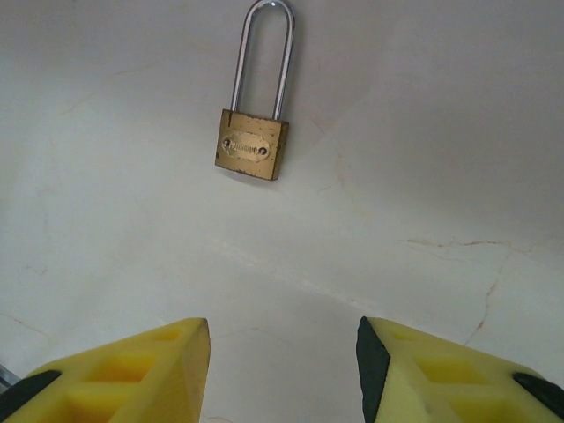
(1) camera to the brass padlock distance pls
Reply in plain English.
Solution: Relative to the camera, the brass padlock sits at a depth of 14.8cm.
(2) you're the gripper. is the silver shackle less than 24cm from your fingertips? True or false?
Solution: true
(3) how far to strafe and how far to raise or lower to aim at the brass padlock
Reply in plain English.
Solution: To aim the arm at the brass padlock, jog it 1.4cm to the left and 3.2cm up.
